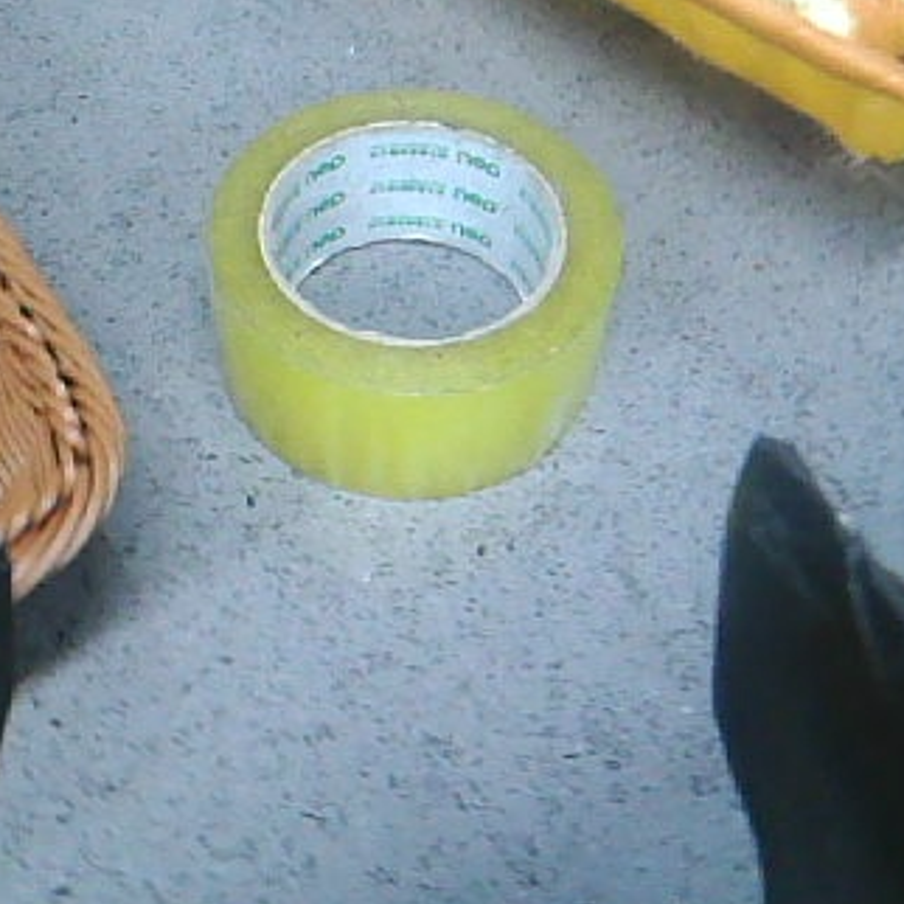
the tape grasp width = 4.0in
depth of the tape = 13.3in
